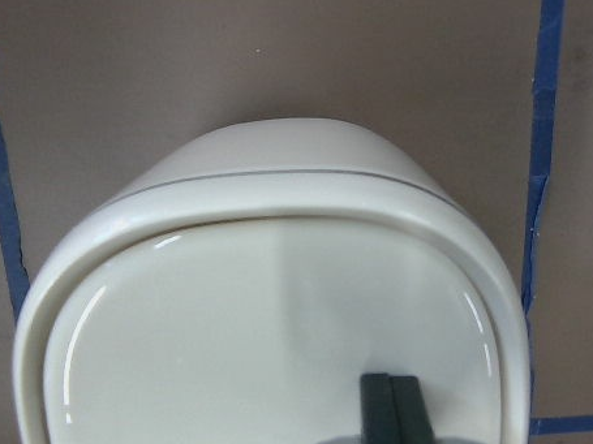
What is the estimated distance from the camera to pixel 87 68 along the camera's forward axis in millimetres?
260

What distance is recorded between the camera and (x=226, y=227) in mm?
143

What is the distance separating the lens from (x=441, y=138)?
0.266 metres

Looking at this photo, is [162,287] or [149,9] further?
[149,9]

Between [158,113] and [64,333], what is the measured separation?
135 mm

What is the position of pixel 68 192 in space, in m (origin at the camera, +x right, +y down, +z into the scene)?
(-0.102, -0.014, 0.279)

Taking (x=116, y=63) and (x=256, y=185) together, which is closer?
(x=256, y=185)

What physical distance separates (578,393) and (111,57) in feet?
0.918

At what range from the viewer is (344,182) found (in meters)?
0.142

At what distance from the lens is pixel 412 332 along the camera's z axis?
15.0 centimetres

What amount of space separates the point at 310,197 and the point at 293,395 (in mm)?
53

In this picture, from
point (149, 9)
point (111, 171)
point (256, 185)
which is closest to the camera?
point (256, 185)

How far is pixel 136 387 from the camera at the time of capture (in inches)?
6.17

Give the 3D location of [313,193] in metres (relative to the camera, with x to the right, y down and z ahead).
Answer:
(0.004, -0.007, 0.139)

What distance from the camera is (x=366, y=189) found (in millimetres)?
141

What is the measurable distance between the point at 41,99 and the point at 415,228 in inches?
7.57

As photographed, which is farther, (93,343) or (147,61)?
(147,61)

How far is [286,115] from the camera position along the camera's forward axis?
0.264 meters

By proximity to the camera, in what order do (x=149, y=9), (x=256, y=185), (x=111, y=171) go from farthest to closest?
(x=111, y=171)
(x=149, y=9)
(x=256, y=185)

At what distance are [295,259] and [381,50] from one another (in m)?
0.142

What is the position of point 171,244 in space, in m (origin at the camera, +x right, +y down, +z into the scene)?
(-0.029, 0.005, 0.144)

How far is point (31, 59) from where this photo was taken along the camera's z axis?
0.851ft

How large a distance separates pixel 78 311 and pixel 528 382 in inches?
4.52
